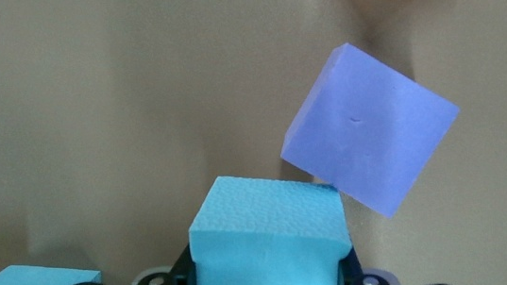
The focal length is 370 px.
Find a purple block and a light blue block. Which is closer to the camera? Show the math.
Purple block: pixel (368, 127), depth ≈ 16.6 cm
Light blue block: pixel (269, 239), depth ≈ 13.0 cm
Depths: 13.0 < 16.6
Answer: light blue block
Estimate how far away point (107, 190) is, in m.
0.23
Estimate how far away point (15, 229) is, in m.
0.24
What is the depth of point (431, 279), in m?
0.24
